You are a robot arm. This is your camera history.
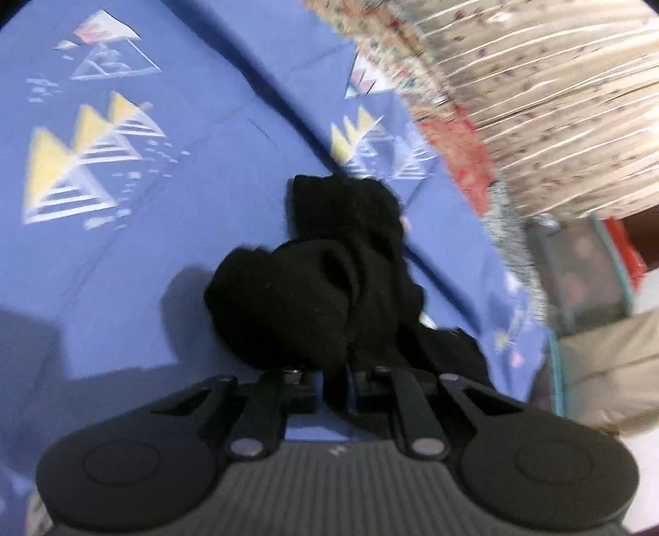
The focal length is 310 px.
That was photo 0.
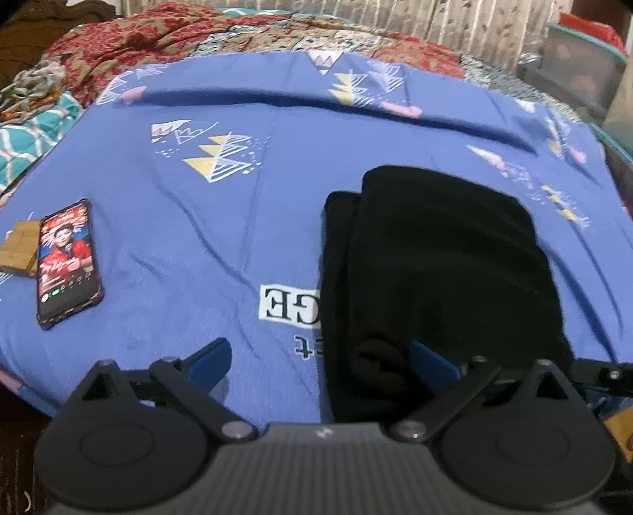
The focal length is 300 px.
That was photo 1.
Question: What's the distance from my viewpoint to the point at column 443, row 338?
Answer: About 0.150 meters.

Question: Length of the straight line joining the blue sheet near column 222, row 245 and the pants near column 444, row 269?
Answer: About 0.185 meters.

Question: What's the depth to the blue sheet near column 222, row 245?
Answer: About 0.253 meters.

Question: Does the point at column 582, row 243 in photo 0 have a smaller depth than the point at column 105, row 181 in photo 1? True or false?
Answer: False.

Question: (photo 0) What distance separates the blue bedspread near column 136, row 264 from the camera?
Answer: About 0.178 meters.

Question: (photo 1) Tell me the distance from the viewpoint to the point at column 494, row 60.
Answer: About 1.020 meters.

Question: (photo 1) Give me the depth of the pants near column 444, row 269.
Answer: About 0.178 meters.

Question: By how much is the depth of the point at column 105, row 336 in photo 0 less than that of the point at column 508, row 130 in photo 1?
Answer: 0.385 meters.

